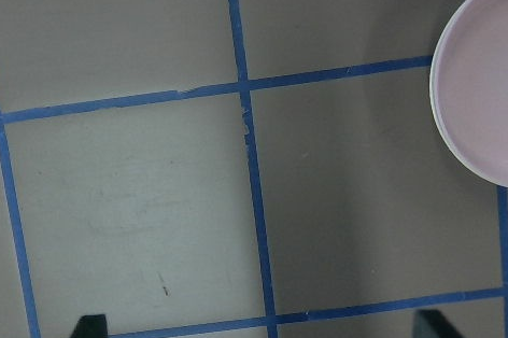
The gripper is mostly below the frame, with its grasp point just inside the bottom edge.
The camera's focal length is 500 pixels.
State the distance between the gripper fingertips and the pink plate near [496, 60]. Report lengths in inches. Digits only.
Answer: 16.5
